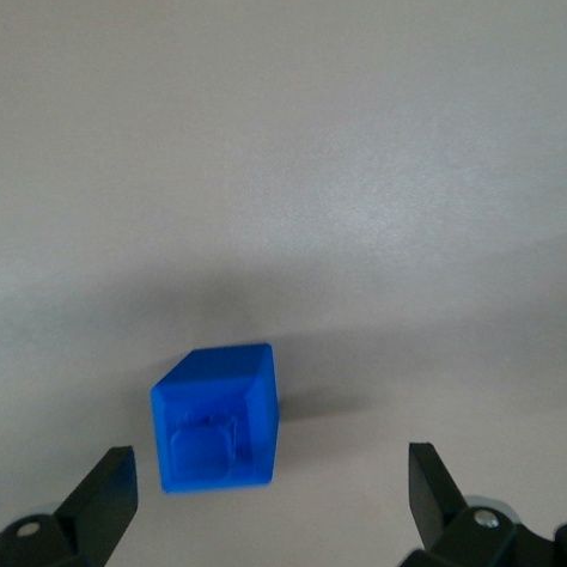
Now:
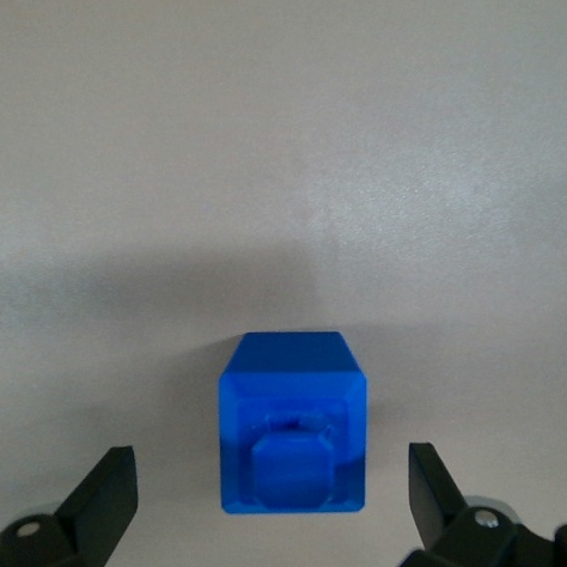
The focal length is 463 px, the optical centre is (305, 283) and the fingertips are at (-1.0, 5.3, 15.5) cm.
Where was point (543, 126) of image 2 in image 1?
[423, 157]
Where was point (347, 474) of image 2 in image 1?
[250, 456]
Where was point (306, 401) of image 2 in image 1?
[217, 401]
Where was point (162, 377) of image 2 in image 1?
[127, 391]
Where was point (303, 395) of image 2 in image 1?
[215, 397]
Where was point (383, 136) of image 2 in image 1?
[290, 179]
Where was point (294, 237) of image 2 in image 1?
[224, 268]
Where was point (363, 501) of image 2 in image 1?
[270, 476]
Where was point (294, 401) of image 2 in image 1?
[208, 402]
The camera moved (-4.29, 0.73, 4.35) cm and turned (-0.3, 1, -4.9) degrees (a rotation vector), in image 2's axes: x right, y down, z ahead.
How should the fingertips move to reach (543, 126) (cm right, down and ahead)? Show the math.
In image 1: (423, 157)
Lens distortion: small
Without the rotation = (423, 157) rotated by (0.3, -1, 4.9) degrees = (425, 165)
Parallax in x = 425 − 543 = -118 px
Pixels from centre = 425 − 305 = 120 px
Depth = (focal length × move right − pixels from centre × move ahead) ÷ parallax = (463 × (-4.29) − 120 × 4.35) ÷ (-118) = (-1986.27 − 522) ÷ (-118) = -2508.27 ÷ (-118) = 21.3 cm
Right of the camera ≈ 11.1 cm
Down from the camera ≈ -7.3 cm
Offset = (right, down, depth) − fingertips = (11.1, -7.3, 21.3) − (-1.0, 5.3, 15.5) = (12.1, -12.6, 5.8) cm
Between the fingers? no
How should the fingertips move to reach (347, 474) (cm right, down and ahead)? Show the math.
In image 1: (250, 456)
Lens distortion: small
Without the rotation = (250, 456) rotated by (0.3, -1, 4.9) degrees = (227, 448)
Parallax in x = 227 − 347 = -120 px
Pixels from centre = 227 − 305 = -78 px
Depth = (focal length × move right − pixels from centre × move ahead) ÷ parallax = (463 × (-4.29) − (-78) × 4.35) ÷ (-120) = (-1986.27 − (-339.3)) ÷ (-120) = -1646.97 ÷ (-120) = 13.7 cm
Right of the camera = (x − centre x) × depth ÷ focal length = (347 − 305) × 13.7 ÷ 463 = 1.2 cm
Down from the camera = (y − centre y) × depth ÷ focal length = (474 − 283) × 13.7 ÷ 463 = 5.7 cm
Offset = (right, down, depth) − fingertips = (1.2, 5.7, 13.7) − (-1.0, 5.3, 15.5) = (2.2, 0.4, -1.8) cm
Between the fingers? maybe
